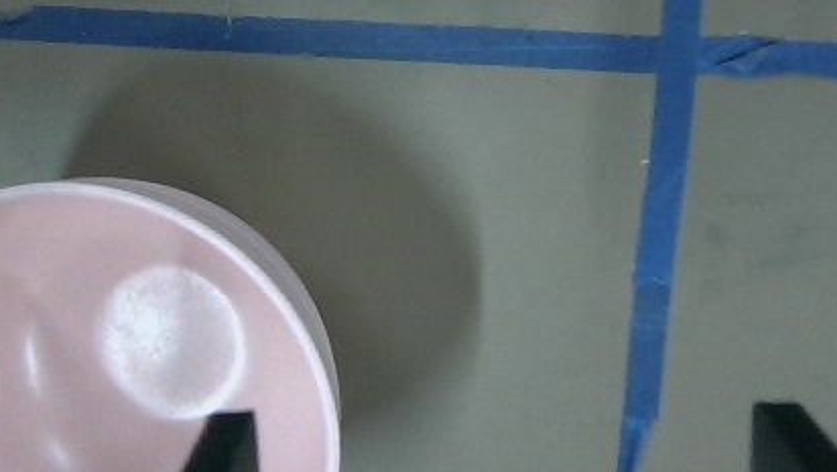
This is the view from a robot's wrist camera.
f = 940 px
Q: How far forward must the end effector still travel before its fingertips come level with the small pink bowl at (x=45, y=346)? Report lengths in inches. Round it.
A: 4
Q: Operator question: is the small pink bowl at (x=45, y=346) to the gripper's left in this view?
A: Yes
